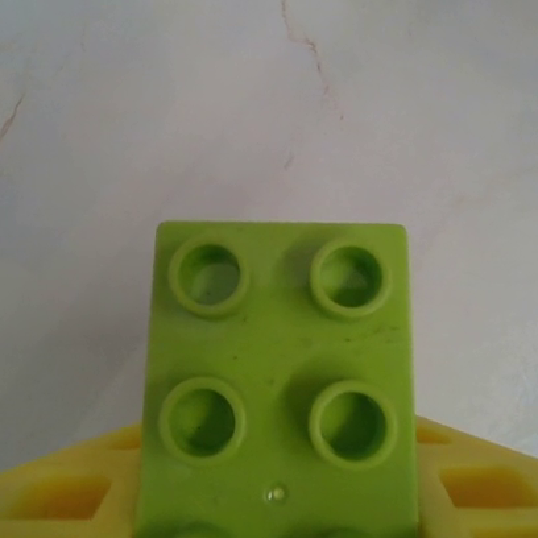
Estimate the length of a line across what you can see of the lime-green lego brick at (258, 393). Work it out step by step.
Actual span ≈ 3.1 cm
Endpoints: (145, 393), (412, 393)
Apparent span = 412 - 145 = 267 px
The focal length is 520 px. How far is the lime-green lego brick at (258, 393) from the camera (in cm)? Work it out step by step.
Depth = focal length · actual span / apparent span = 520 · 3.1 / 267 = 6.0 cm
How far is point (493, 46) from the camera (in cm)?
18.9
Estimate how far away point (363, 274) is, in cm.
6.3
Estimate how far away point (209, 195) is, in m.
0.18
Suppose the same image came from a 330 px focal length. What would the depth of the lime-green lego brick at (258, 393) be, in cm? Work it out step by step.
Depth = focal length · actual span / apparent span = 330 · 3.1 / 267 = 3.8 cm
